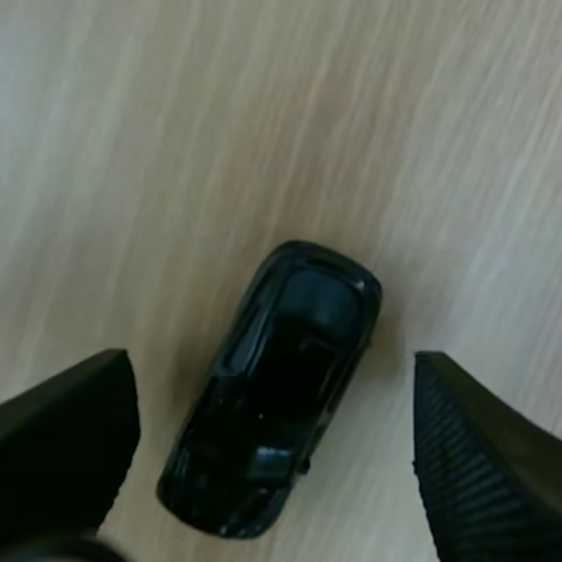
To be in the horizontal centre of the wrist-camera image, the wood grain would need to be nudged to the left.
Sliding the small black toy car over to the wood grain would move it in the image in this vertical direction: up.
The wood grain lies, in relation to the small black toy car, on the right side of it in the image.
